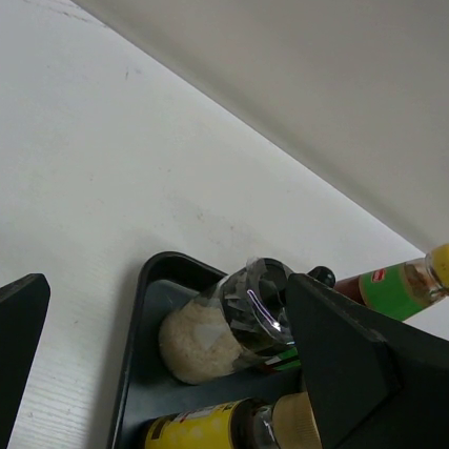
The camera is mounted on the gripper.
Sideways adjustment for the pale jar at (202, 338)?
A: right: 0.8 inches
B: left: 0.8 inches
A: right: 0.8 inches
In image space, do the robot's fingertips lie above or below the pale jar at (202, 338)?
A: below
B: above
B: above
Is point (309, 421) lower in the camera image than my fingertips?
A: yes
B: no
A: yes
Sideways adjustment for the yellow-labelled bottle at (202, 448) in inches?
Right: 0.7 inches.
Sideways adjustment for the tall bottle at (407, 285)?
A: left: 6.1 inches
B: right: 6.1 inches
B: right: 6.1 inches
